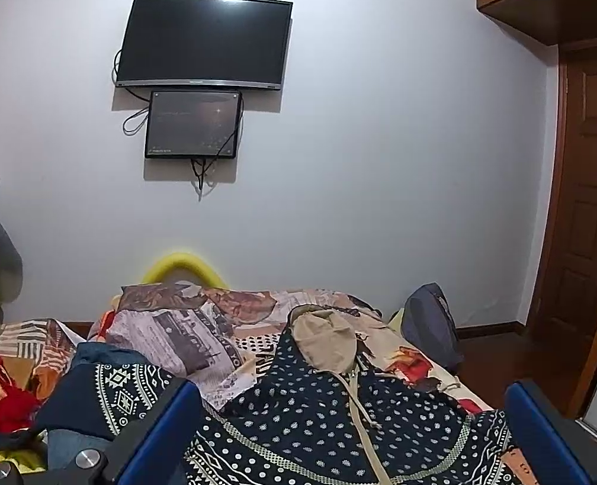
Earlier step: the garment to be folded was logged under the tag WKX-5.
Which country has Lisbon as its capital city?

Lisbon is the capital of Portugal.

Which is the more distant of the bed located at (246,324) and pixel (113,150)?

pixel (113,150)

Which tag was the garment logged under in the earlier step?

The garment was logged under the tag WKX-5.

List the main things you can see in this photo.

Wall-mounted screens, clothes, bed, backpack-like bag, door

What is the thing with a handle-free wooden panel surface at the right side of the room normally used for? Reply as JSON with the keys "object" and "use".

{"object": "door", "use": "closing off or entering a room"}

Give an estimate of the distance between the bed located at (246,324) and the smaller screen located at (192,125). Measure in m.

0.91

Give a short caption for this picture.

Patterned clothes spread out in a bedroom

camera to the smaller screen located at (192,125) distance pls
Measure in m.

1.40

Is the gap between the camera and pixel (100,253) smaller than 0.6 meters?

no

